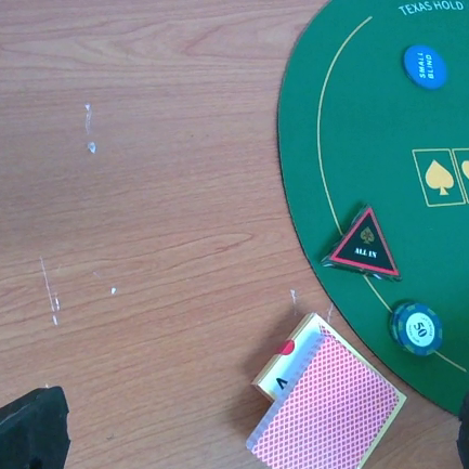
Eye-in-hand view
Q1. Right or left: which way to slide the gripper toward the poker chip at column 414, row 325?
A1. Right

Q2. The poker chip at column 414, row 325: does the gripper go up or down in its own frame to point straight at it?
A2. Down

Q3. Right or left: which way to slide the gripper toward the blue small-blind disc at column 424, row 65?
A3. Right

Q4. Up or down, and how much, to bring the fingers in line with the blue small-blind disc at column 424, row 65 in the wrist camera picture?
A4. Up 7.3 centimeters

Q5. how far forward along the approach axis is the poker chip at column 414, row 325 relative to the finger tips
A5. Around 20.5 centimeters

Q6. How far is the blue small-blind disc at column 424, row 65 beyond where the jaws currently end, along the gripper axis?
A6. Around 38.1 centimeters

